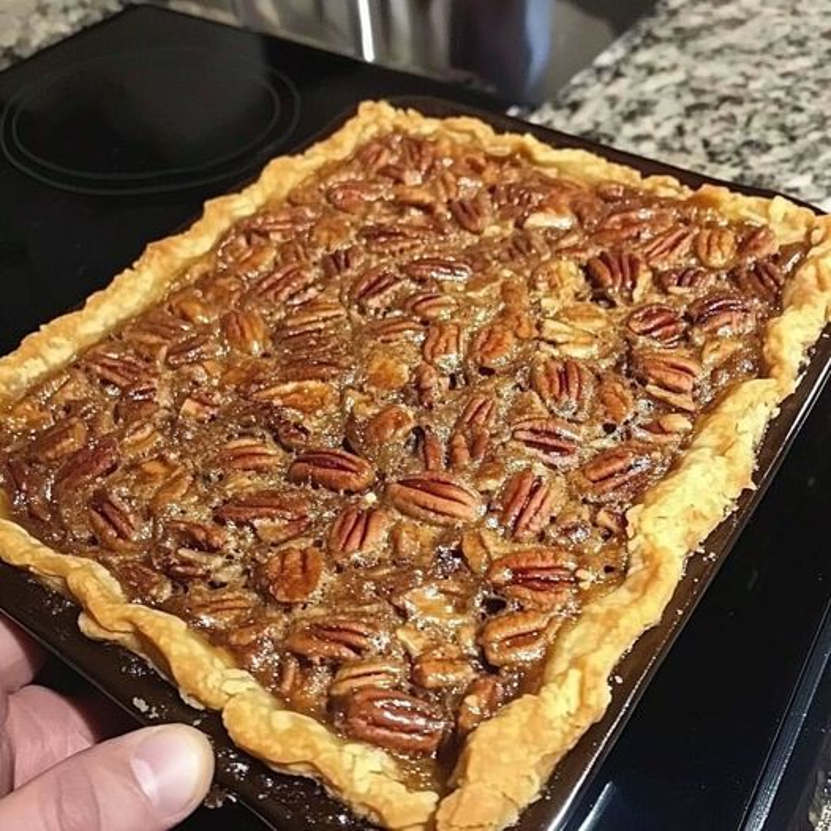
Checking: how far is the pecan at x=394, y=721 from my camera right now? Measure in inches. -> The depth is 20.2 inches.
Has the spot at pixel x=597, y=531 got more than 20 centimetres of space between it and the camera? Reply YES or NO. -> YES.
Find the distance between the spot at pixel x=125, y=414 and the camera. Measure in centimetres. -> Looks like 62.2 centimetres.
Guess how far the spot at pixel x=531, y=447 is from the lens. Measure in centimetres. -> I'd estimate 59.1 centimetres.
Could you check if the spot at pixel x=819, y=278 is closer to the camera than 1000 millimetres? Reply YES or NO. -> YES.
